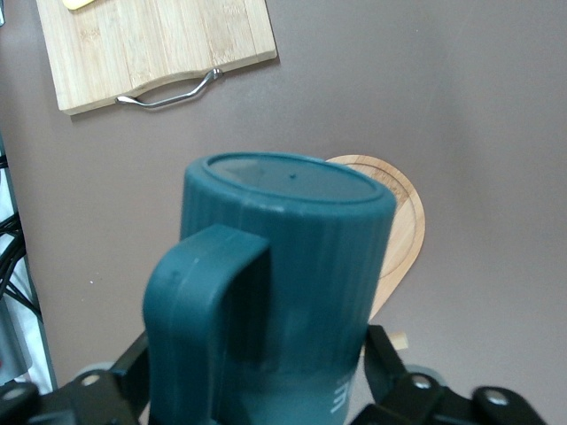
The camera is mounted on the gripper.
If someone wants to set a spoon beside the handle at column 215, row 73 on the side opposite the gripper, which side, right or left, in the camera's view should they use? left
If a robot cleared objects in order of distance from the camera, nearest first, would the handle be cleared before the cup? no
The wooden cutting board at column 111, row 48 lands on which side, left or right, if the image is flipped side-to-side? right
Were both items moved onto the same ray from the camera without changing their distances, which would be the occluded one, the handle or the cup? the handle
